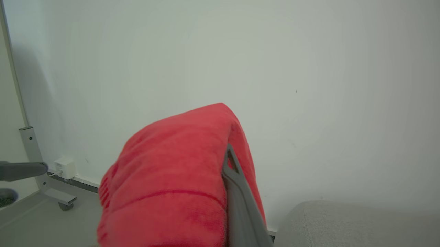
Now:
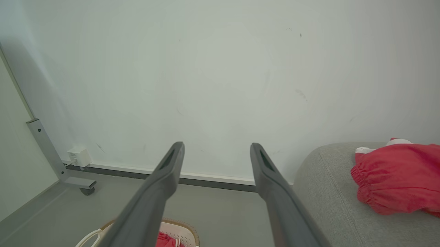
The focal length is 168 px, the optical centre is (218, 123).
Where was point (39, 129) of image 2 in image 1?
[30, 137]
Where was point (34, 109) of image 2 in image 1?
[30, 117]
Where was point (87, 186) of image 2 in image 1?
[66, 202]
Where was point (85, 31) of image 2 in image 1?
[96, 52]
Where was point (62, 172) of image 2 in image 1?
[44, 183]
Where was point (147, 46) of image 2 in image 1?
[152, 76]
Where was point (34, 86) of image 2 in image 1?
[36, 93]
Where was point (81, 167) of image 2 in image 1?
[65, 179]
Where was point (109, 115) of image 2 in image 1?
[103, 133]
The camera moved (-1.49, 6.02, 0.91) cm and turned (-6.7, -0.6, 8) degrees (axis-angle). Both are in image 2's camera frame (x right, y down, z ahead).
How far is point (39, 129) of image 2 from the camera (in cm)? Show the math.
In image 1: (30, 137)
Lens distortion: too large to triangulate
Depth by eye: about 63.1 cm
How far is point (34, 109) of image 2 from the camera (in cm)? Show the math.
In image 1: (30, 117)
Lens distortion: too large to triangulate
Depth by eye: about 77.6 cm
